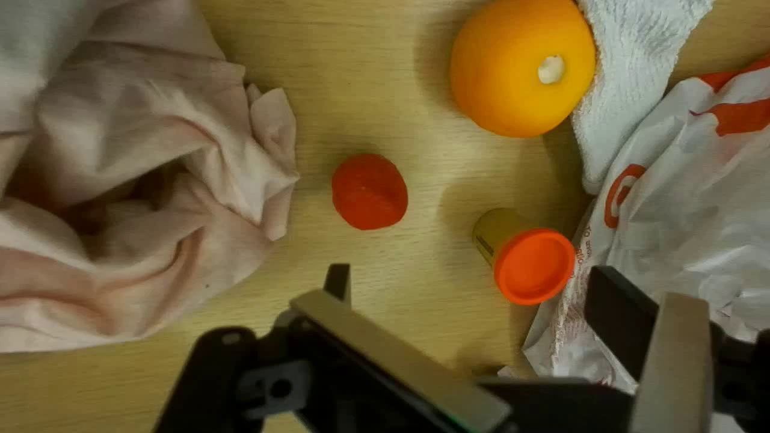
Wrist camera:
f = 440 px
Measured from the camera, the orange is 0.208 m away.
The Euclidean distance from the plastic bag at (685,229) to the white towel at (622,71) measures 0.115 m.
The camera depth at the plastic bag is 0.285 m.
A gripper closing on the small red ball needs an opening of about 0.042 m.
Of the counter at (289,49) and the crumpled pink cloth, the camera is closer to the crumpled pink cloth.
